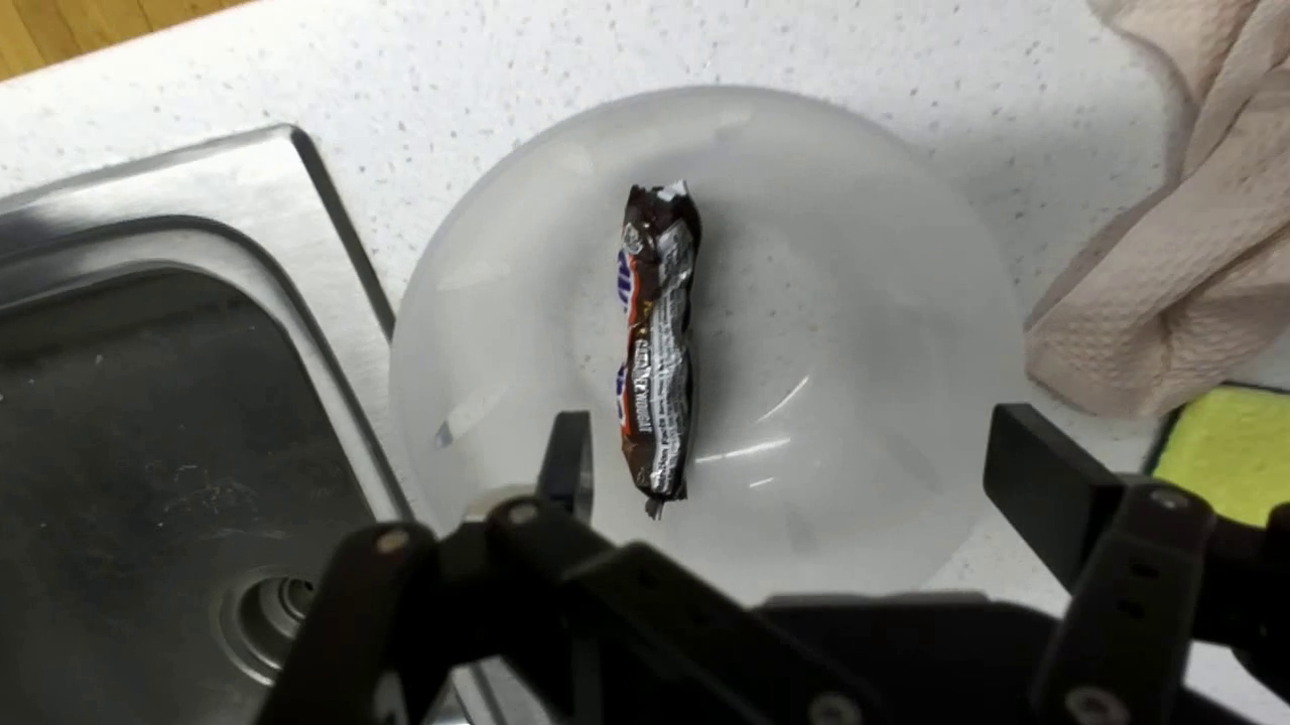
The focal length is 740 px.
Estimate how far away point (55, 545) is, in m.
0.362
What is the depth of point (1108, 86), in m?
0.269
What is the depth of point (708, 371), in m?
0.318
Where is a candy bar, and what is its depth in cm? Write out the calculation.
Position in the image: (659, 342)
Edge pixels: (647, 513), (662, 186)
Size in pixels = √((662 − 647)² + (513 − 186)²) = 327 px
True size ≈ 13.5 cm
Depth = focal length × true size ÷ size in pixels = 740 × 13.5 ÷ 327 = 30.6 cm
